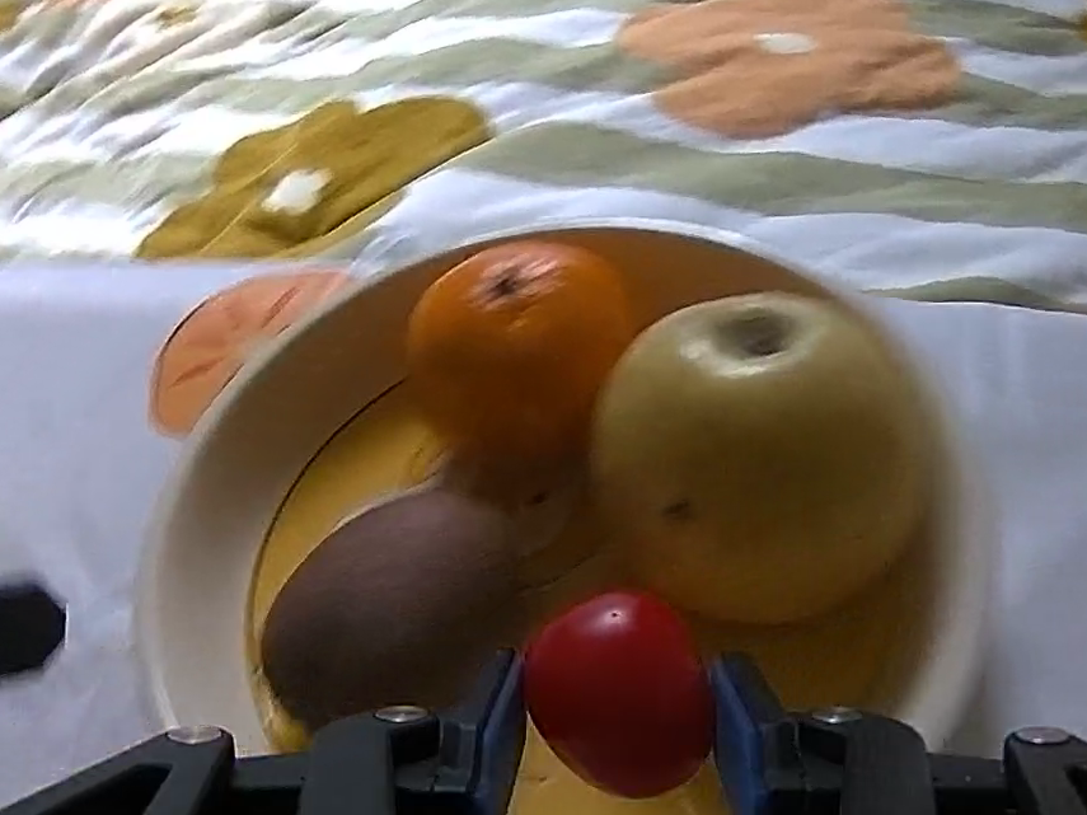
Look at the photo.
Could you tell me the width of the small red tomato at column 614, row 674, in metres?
About 0.025 m.
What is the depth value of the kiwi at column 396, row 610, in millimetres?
The depth is 190 mm.
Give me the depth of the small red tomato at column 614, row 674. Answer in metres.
Roughly 0.130 m from the viewpoint.
